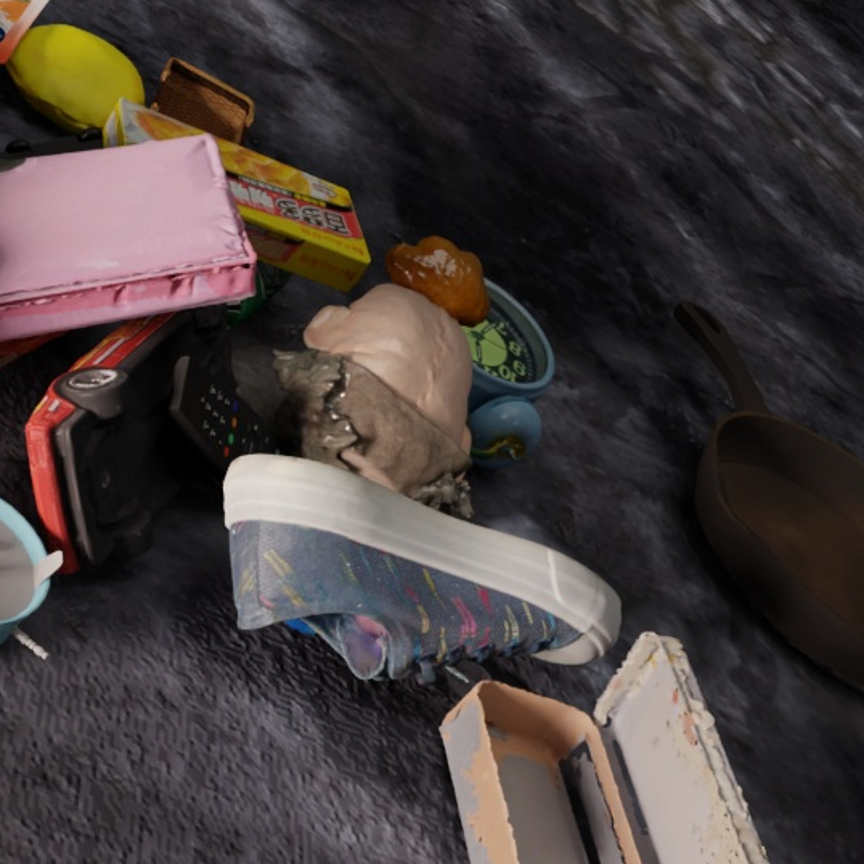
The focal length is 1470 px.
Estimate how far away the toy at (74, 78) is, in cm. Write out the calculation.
Edges: (30, 28), (142, 105)
Real span ≈ 8.7 cm
Apparent span = sqrt((142 - 30)^2 + (105 - 28)^2) = 136 px
Distance from the camera = focal length * real span / apparent span = 1470 * 8.7 / 136 = 94.0 cm
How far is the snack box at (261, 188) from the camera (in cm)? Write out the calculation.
Edges: (104, 143), (369, 253)
Real span ≈ 15.9 cm
Apparent span = sqrt((369 - 104)^2 + (253 - 143)^2) = 287 px
Distance from the camera = focal length * real span / apparent span = 1470 * 15.9 / 287 = 81.4 cm
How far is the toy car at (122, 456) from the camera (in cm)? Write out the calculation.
Edges: (102, 338), (146, 545)
Real span ≈ 9.8 cm
Apparent span = sqrt((146 - 102)^2 + (545 - 338)^2) = 212 px
Distance from the camera = focal length * real span / apparent span = 1470 * 9.8 / 212 = 68.0 cm
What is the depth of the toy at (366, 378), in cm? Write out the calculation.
Edges: (431, 239), (433, 509)
Real span ≈ 14.3 cm
Apparent span = sqrt((433 - 431)^2 + (509 - 239)^2) = 270 px
Distance from the camera = focal length * real span / apparent span = 1470 * 14.3 / 270 = 77.9 cm
